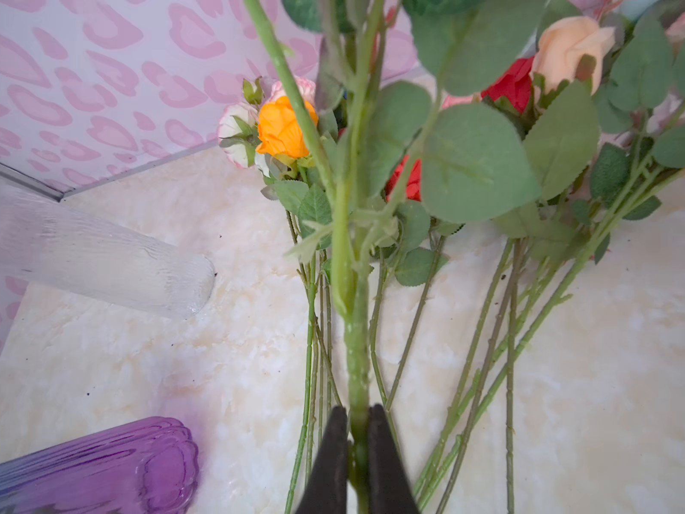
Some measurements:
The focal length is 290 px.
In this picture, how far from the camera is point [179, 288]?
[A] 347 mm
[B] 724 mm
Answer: A
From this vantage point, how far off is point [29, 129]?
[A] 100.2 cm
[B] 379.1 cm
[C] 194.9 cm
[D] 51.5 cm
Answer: D
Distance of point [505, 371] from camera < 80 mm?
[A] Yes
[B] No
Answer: B
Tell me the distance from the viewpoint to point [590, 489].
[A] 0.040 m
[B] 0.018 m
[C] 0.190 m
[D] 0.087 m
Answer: C
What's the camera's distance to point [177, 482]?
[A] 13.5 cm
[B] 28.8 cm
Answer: B
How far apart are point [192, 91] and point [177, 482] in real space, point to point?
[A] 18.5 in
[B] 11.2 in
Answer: A
